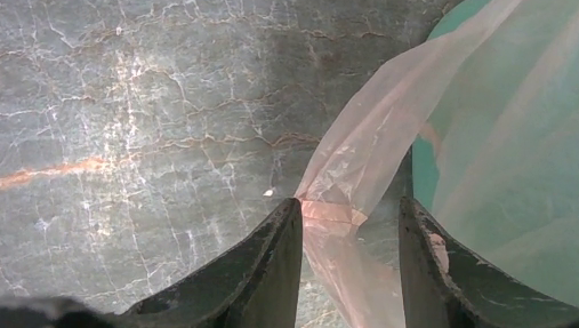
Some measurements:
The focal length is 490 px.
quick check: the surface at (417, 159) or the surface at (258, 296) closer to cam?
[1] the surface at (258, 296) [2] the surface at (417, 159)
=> 1
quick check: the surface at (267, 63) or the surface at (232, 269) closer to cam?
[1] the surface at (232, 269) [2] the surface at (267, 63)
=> 1
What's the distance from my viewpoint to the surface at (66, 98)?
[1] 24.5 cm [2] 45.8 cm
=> 1
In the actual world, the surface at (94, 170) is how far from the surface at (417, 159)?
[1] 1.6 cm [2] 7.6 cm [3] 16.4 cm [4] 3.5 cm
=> 3
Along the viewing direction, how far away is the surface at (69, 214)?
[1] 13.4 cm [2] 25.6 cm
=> 2
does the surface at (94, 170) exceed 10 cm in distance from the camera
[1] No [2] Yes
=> 2
